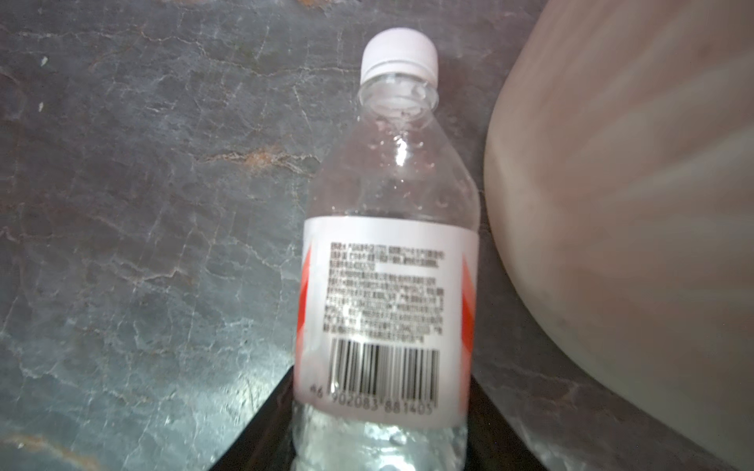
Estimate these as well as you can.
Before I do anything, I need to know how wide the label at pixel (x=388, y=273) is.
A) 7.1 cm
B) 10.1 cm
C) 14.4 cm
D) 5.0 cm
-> D
